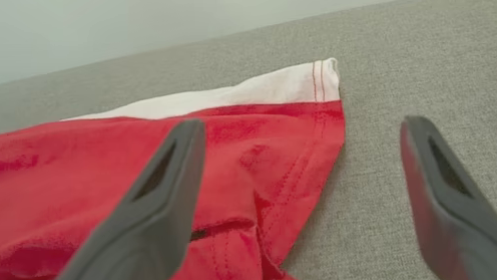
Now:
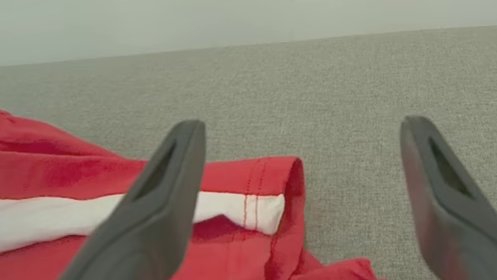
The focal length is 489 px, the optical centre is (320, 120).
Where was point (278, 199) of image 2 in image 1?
hidden
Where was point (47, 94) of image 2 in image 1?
out of view
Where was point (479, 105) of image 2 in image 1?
[389, 73]
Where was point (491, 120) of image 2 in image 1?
[400, 86]
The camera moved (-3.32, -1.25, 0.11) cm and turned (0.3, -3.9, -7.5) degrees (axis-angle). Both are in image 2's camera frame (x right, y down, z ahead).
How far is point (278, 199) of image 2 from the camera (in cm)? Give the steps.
Match in image 1: hidden, so can't triangulate
Estimated depth: about 22.1 cm
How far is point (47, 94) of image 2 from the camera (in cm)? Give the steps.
Match in image 1: out of view, so can't triangulate
Estimated depth: about 42.5 cm
